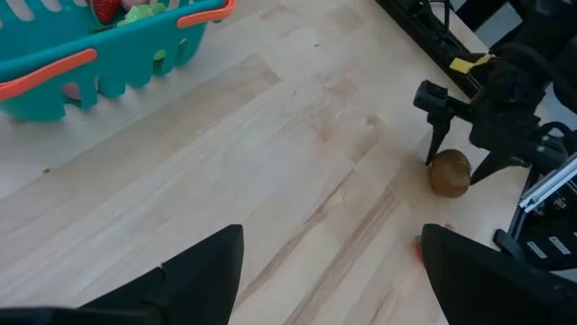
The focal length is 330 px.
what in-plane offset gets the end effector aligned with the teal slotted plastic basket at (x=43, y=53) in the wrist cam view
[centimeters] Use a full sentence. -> In the wrist camera view, aligning the jaws with the teal slotted plastic basket takes a move of 17.4 centimeters left and 6.3 centimeters up.
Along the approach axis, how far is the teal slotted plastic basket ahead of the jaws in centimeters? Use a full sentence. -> Along the gripper's pointing direction, the teal slotted plastic basket lies ahead of the fingertips by 12.0 centimeters.
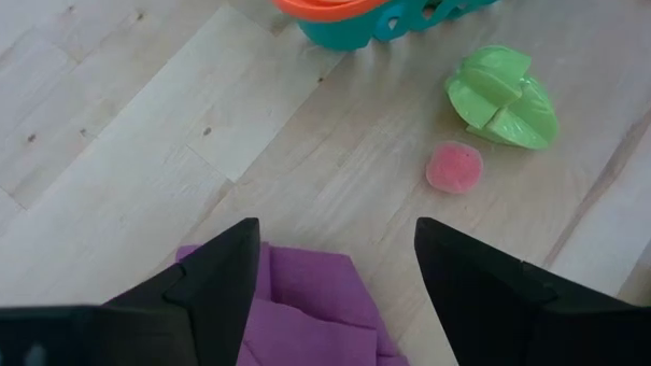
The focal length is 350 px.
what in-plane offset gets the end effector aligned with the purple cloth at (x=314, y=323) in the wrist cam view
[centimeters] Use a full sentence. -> In the wrist camera view, aligning the jaws with the purple cloth takes a move of 0.7 centimeters left and 8.2 centimeters down.
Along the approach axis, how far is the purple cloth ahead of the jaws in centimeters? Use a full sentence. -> Along the gripper's pointing direction, the purple cloth lies ahead of the fingertips by 5.1 centimeters.
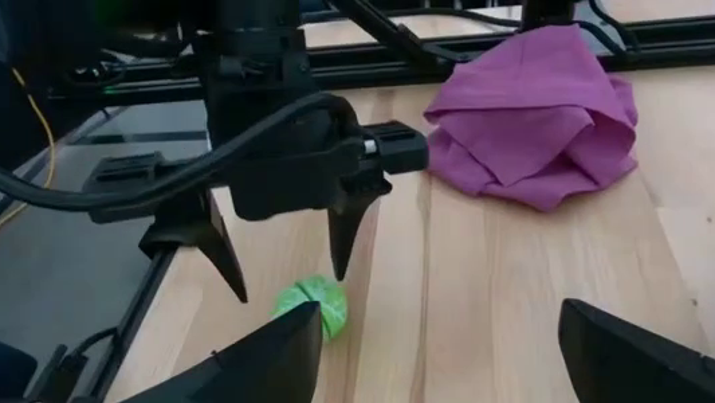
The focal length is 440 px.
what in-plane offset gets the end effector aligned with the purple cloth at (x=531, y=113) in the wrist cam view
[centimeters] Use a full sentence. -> In the wrist camera view, aligning the jaws with the purple cloth takes a move of 10.1 centimeters right and 3.1 centimeters up.
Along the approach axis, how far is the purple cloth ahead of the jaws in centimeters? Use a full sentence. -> Along the gripper's pointing direction, the purple cloth lies ahead of the fingertips by 28.1 centimeters.
